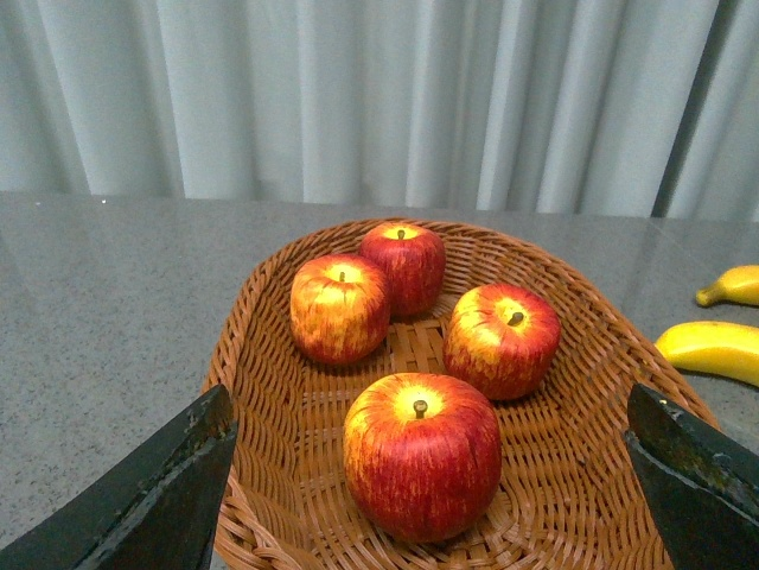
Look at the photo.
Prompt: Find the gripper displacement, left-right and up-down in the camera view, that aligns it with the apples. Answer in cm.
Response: right by 0.8 centimeters; down by 8.3 centimeters

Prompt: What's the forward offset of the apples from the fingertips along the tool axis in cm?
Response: around 5.4 centimeters

